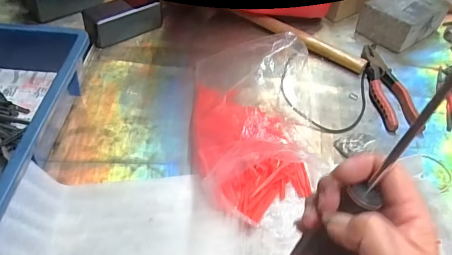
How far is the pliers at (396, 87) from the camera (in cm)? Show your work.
Edge pixels: (368, 44), (410, 125)
Physical size parallel to the image plane ≈ 14.7 cm
Apparent size = √((410 - 368)² + (125 - 44)²) = 91 px
Focal length ≈ 390 px
Depth = focal length · physical size / apparent size = 390 · 14.7 / 91 = 63.0 cm
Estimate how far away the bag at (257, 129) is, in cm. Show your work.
Edge pixels: (258, 38), (257, 225)
Physical size parallel to the image plane ≈ 24.0 cm
Apparent size = √((258 - 257)² + (225 - 38)²) = 187 px
Depth = focal length · physical size / apparent size = 390 · 24.0 / 187 = 50.1 cm
